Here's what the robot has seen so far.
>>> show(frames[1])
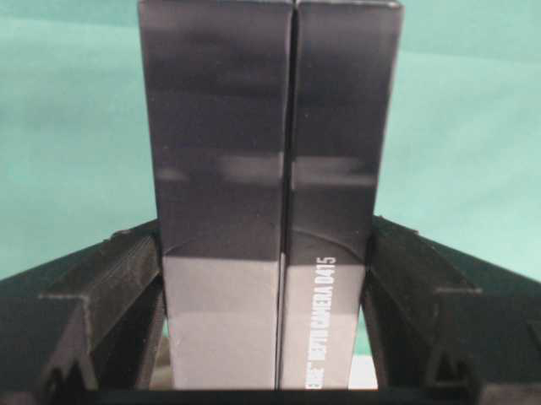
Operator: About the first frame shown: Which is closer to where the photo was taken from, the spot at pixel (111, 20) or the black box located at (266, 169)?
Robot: the black box located at (266, 169)
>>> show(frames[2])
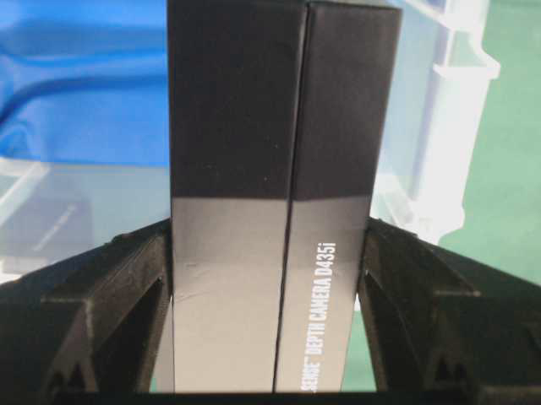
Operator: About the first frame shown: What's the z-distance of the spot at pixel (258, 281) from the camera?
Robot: 5.5 inches
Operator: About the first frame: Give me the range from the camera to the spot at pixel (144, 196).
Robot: 15.8 inches
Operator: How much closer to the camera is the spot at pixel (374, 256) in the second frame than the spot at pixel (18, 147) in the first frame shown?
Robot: 10.2 inches
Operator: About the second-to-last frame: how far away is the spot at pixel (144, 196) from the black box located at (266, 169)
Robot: 11.4 inches
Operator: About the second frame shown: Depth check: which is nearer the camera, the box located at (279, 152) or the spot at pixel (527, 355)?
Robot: the spot at pixel (527, 355)
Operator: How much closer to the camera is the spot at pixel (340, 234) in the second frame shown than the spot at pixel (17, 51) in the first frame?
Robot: 9.1 inches
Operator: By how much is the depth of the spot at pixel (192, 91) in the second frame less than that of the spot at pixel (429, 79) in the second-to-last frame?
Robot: 9.6 inches
